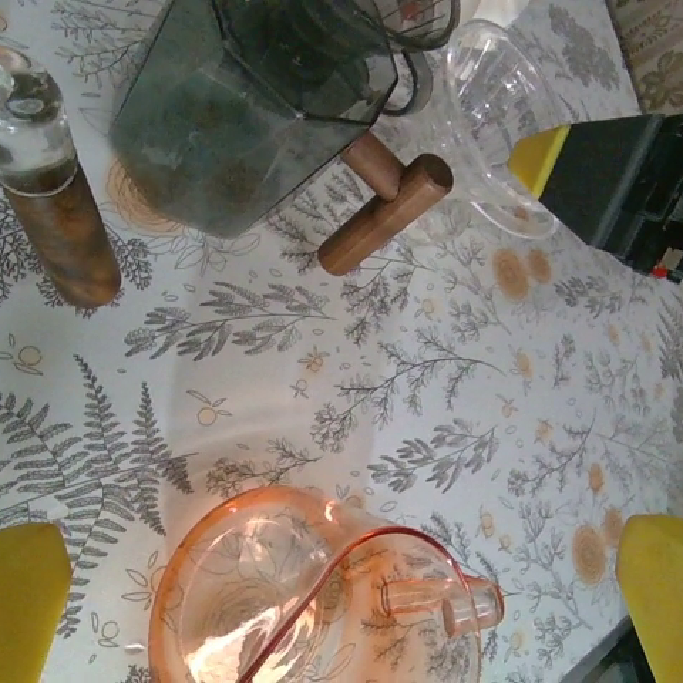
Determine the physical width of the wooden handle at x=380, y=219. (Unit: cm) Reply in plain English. A grasp on the wooden handle at x=380, y=219 requires a jaw opening of about 1.8cm.
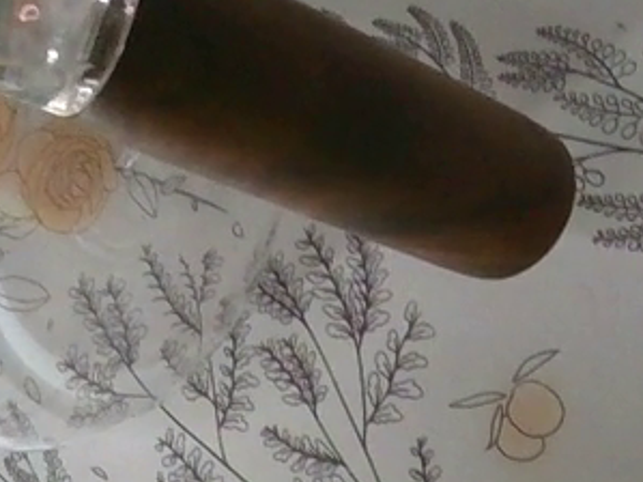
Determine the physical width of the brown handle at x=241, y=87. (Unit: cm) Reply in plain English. A grasp on the brown handle at x=241, y=87 requires a jaw opening of about 2.0cm.
